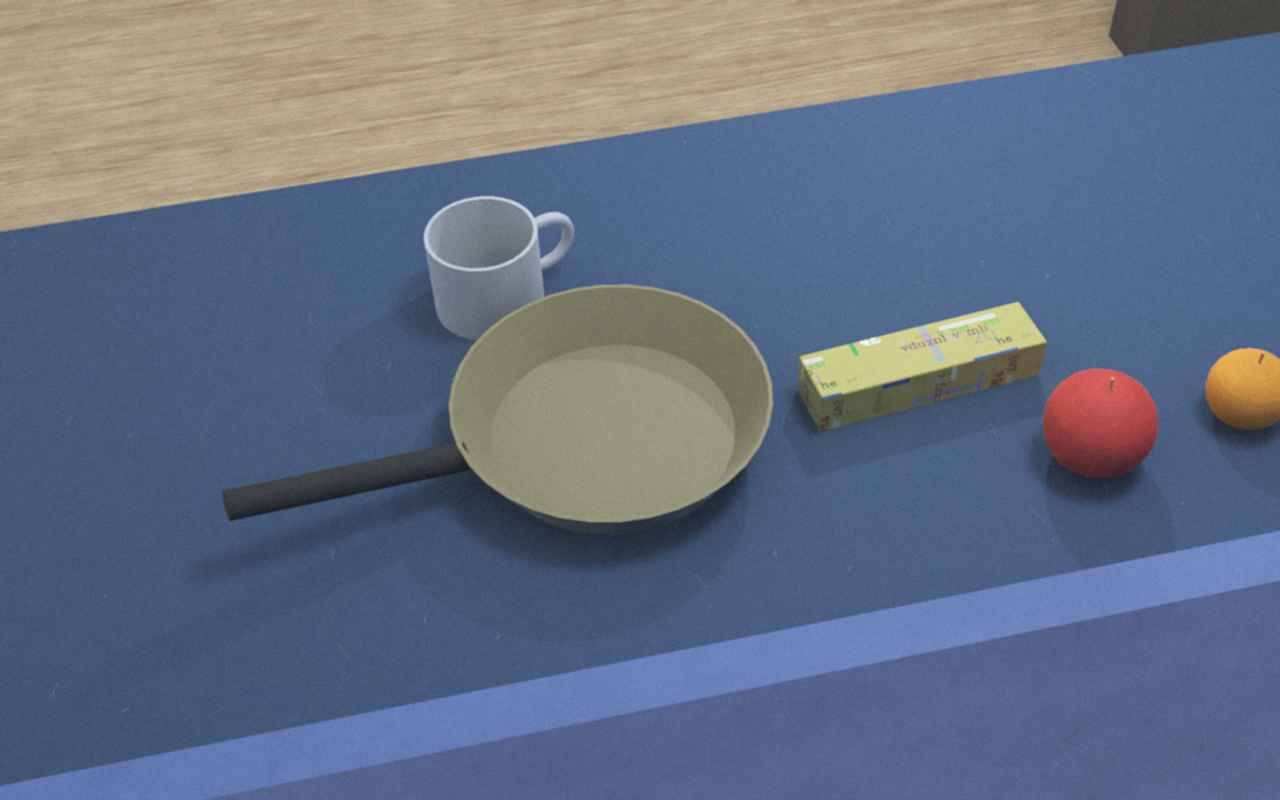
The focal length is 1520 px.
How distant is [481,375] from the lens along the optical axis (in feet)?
3.828

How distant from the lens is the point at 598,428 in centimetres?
116.0

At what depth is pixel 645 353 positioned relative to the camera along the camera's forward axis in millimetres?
1213

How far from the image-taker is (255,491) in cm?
103.9

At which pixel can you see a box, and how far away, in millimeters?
(920, 366), 1148 millimeters

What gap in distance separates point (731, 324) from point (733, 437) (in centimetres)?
9.0

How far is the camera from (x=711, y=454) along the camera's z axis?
1.139 metres

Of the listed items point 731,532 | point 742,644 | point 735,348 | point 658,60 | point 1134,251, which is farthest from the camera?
point 658,60

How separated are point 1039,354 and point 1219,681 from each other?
617 mm

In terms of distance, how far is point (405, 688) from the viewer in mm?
1012

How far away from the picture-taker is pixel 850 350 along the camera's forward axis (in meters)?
1.161

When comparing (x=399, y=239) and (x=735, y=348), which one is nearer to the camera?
(x=735, y=348)

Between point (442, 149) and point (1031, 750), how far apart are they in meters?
2.058

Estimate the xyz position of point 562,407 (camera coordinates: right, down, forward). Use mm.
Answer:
(-60, 6, 1176)

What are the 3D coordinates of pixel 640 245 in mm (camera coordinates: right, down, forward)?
(0, -133, 1307)

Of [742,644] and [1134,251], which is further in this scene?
[1134,251]

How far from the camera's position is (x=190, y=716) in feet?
3.289

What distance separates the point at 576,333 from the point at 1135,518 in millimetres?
446
